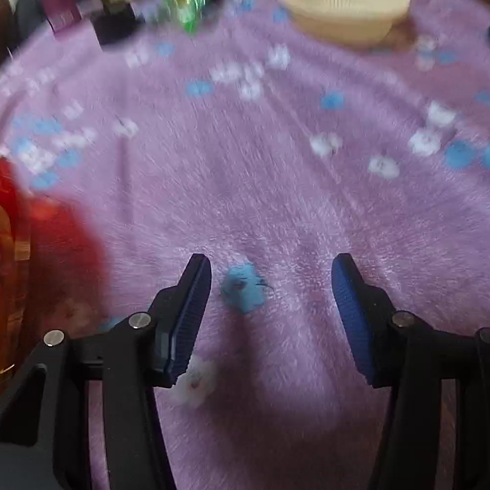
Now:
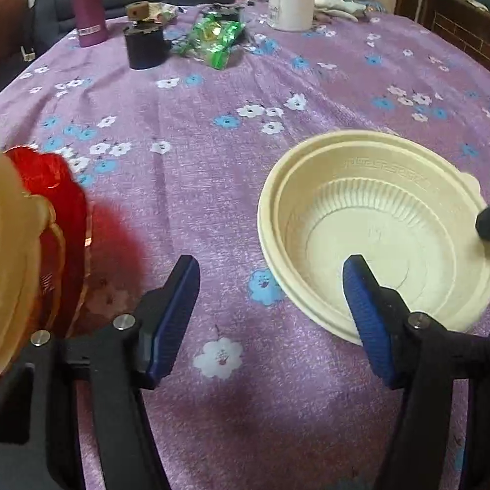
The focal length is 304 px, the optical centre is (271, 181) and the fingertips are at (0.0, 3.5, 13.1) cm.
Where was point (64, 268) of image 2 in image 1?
[12, 284]
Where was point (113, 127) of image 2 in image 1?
[81, 116]
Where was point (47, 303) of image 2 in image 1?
[0, 325]
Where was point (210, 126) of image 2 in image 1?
[181, 97]
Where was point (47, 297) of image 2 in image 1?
out of view
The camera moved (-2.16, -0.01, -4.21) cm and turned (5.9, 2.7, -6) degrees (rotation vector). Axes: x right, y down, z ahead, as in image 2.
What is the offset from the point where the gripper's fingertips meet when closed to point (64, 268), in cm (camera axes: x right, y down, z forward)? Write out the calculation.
Match in image 1: (12, 284)
Lens distortion: too large to triangulate
Estimated depth ≈ 13.1 cm
Right of the camera ≈ -11.2 cm
Down from the camera ≈ 4.7 cm
Offset = (right, down, depth) − fingertips = (-11.2, 4.7, 13.1) − (0.0, 3.5, 13.1) = (-11.2, 1.2, 0.0) cm
Would the fingertips close on that exact spot? no
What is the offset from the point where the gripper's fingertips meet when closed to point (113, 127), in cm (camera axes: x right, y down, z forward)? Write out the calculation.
Match in image 1: (81, 116)
Lens distortion: too large to triangulate
Estimated depth ≈ 27.7 cm
Right of the camera ≈ -16.2 cm
Down from the camera ≈ -5.5 cm
Offset = (right, down, depth) − fingertips = (-16.2, -5.5, 27.7) − (0.0, 3.5, 13.1) = (-16.2, -9.0, 14.6) cm
Would the fingertips close on that exact spot? no
